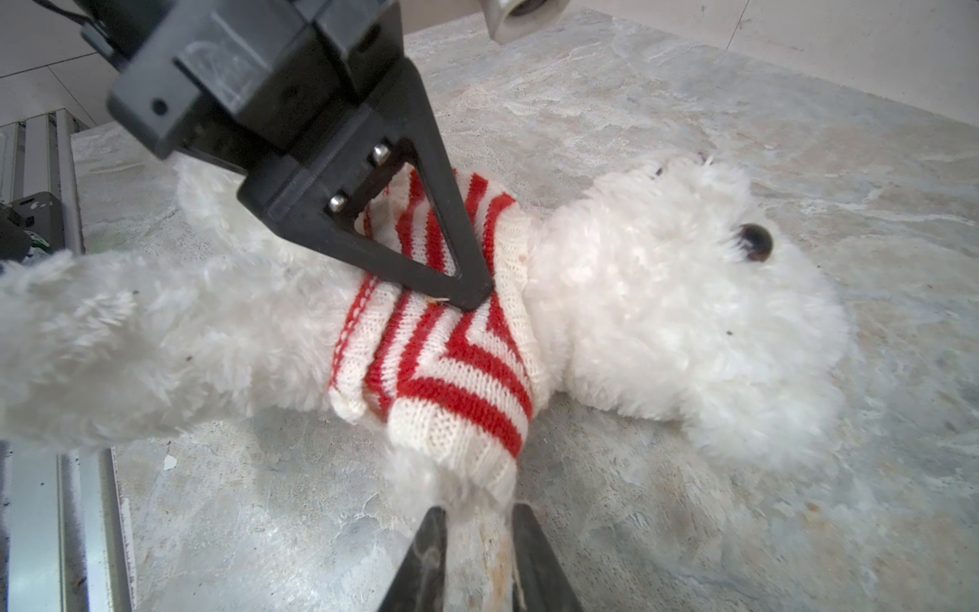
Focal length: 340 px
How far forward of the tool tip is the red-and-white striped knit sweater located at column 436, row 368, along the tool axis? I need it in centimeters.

3.9 centimeters.

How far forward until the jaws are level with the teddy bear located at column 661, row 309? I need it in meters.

0.061 meters.

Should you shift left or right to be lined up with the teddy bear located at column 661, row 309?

Right.

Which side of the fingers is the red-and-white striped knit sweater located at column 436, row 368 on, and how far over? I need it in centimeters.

Left by 1.1 centimeters.

